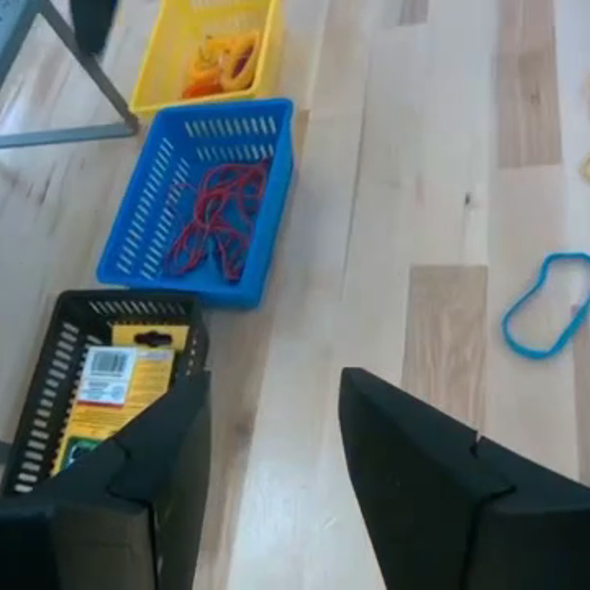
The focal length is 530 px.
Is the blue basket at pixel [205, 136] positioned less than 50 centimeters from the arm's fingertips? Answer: Yes
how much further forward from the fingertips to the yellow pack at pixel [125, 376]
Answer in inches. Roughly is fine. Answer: Only counting the approach direction, the yellow pack at pixel [125, 376] is forward of the fingertip plane by 9 inches.
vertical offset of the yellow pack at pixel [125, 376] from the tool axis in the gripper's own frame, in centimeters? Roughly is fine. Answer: The up/down offset of the yellow pack at pixel [125, 376] from the tool axis, in the end effector's frame, is 12 centimeters down.
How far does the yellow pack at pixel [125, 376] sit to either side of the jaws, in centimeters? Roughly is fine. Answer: To be in line with the yellow pack at pixel [125, 376], the fingertips should slide 8 centimeters to the left.
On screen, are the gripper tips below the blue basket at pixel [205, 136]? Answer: Yes.
